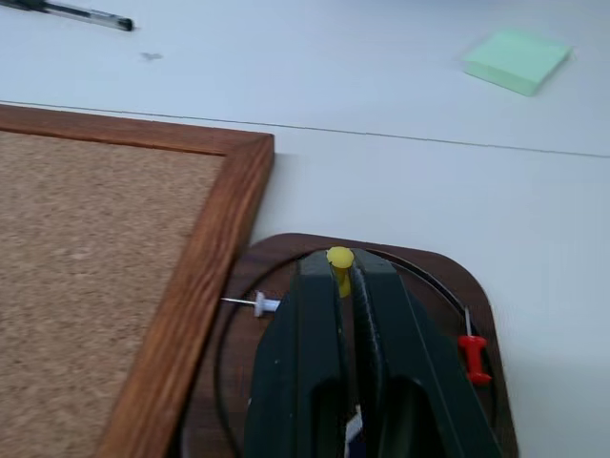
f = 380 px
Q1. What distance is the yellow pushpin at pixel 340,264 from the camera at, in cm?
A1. Approx. 9.1 cm

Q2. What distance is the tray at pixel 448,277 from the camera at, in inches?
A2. Approx. 5.5 in

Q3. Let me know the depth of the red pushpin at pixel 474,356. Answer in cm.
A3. Approx. 12.0 cm

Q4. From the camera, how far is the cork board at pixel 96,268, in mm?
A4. Approx. 129 mm

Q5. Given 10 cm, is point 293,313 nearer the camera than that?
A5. Yes

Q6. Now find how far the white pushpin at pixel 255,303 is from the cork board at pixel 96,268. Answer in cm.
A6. Approx. 5.8 cm

